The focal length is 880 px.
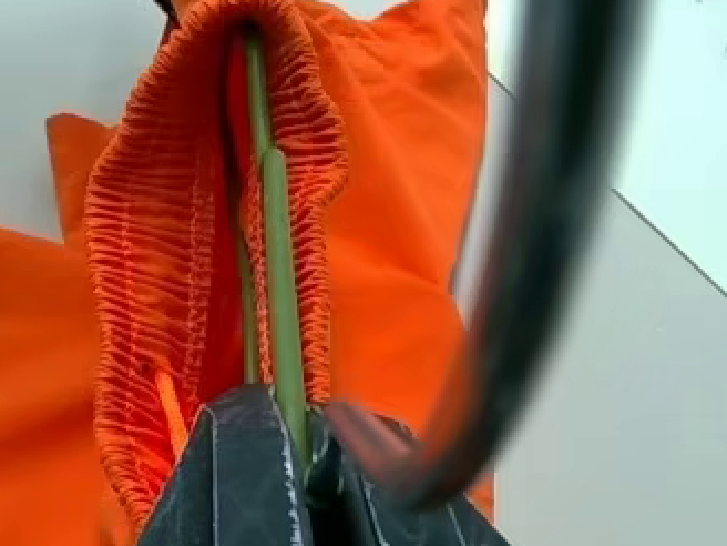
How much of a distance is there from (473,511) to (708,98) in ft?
1.347

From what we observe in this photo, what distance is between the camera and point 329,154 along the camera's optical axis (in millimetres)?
132

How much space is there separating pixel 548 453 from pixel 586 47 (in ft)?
0.808

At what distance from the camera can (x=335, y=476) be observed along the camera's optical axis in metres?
0.078

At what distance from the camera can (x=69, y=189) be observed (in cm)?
32.4

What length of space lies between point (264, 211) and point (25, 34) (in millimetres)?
332

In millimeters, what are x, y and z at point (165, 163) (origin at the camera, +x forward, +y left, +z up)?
(136, 31, 17)

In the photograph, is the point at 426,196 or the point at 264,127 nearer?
the point at 264,127

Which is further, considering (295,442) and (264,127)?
(264,127)

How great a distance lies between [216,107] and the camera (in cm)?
13.4

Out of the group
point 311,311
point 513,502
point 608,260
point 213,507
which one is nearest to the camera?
point 213,507

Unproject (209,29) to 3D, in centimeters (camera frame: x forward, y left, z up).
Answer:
(12.9, 2.3, 3.5)

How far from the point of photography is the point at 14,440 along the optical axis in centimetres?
24.9

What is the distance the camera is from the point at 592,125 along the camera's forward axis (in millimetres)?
72

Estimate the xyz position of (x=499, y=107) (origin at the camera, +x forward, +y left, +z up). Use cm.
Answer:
(40.4, -5.7, 7.1)

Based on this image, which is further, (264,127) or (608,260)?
(608,260)

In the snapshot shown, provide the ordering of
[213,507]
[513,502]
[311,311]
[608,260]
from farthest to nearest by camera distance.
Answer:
[608,260], [513,502], [311,311], [213,507]

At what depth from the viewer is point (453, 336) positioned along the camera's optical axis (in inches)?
11.68

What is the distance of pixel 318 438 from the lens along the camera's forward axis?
0.085 m

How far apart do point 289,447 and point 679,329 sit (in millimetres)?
294

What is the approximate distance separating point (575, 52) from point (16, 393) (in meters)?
0.233

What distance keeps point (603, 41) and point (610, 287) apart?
0.967 feet

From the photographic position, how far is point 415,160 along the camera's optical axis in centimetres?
34.4
